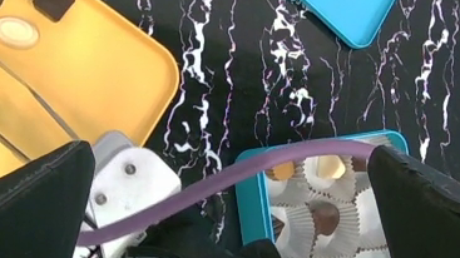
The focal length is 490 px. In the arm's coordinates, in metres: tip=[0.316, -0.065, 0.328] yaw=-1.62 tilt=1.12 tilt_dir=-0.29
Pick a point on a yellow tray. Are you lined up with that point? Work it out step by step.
Yellow tray: at (104, 58)
Spot straight below the gripper: (137, 169)
Error right in the picture ≈ 0.020 m (as if seen from straight overhead; perspective puts the point's pixel left of the landing spot)
Error up in the picture ≈ 0.109 m
Picture right, in the arm's axes = (cos(yaw), sin(yaw)) = (cos(-1.62), sin(-1.62)) = (-0.049, -0.999)
Picture up, in the arm's axes = (-sin(yaw), cos(yaw)) = (0.999, -0.049)
Move = error right * picture right + error up * picture up = 0.020 * (-0.049, -0.999) + 0.109 * (0.999, -0.049) = (0.108, -0.025) m
Goal = tip + move = (0.316, -0.065) + (0.108, -0.025) = (0.424, -0.090) m
Length of the move = sqrt(0.108^2 + (-0.025)^2) = 0.111 m
Lined up (within 0.02 m)? 0.111 >= 0.02, so no
